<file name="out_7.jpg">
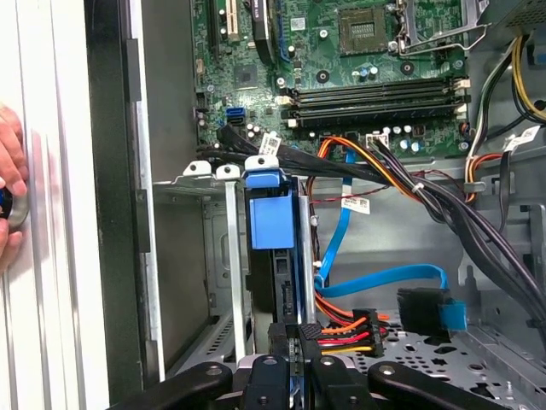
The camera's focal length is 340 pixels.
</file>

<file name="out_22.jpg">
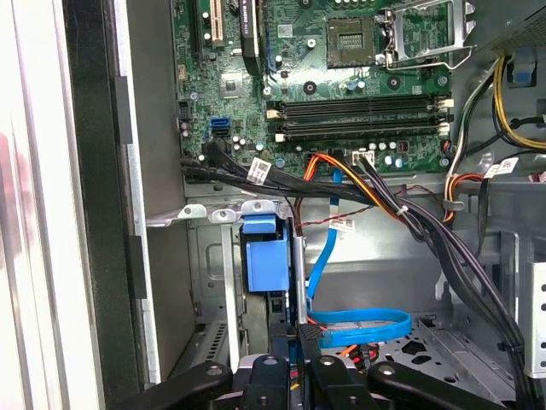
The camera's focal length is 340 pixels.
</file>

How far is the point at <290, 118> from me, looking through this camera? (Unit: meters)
0.301
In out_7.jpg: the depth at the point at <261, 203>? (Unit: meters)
0.174
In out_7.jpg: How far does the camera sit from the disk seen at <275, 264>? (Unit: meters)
0.179
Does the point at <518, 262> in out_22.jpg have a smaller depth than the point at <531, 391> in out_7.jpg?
no
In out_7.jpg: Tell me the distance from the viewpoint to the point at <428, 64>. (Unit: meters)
0.301
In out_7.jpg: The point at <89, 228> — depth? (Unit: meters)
0.356
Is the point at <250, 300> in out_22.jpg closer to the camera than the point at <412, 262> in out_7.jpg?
yes
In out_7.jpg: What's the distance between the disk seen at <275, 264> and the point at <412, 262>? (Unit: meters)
0.197
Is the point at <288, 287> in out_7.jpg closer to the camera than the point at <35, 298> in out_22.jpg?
yes
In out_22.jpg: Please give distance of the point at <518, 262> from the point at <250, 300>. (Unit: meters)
0.183
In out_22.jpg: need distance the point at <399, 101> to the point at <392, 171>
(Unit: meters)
0.062
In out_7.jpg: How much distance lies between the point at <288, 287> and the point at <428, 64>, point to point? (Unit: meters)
0.247
